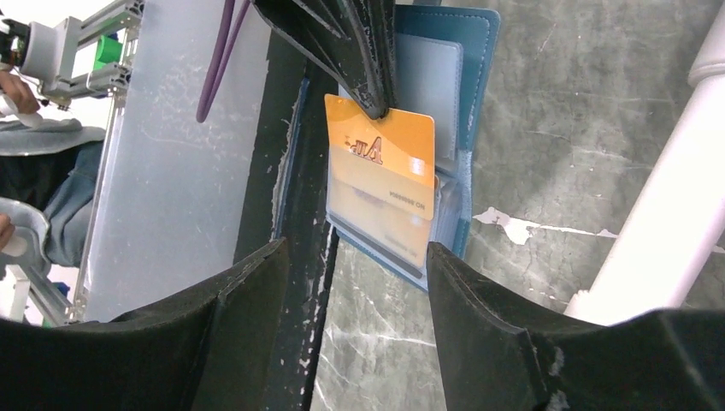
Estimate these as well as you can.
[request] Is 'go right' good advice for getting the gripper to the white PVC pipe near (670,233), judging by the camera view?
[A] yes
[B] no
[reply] [A]
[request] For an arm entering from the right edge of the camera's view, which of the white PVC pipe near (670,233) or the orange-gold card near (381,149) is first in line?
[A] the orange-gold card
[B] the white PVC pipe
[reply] [B]
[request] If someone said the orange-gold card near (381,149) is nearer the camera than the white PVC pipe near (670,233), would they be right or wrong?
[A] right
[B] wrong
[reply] [B]
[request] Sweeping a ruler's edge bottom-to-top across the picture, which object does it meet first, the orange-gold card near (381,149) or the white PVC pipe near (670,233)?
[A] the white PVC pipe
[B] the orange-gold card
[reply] [A]
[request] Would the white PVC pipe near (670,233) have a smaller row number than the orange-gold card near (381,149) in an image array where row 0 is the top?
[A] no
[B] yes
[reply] [A]
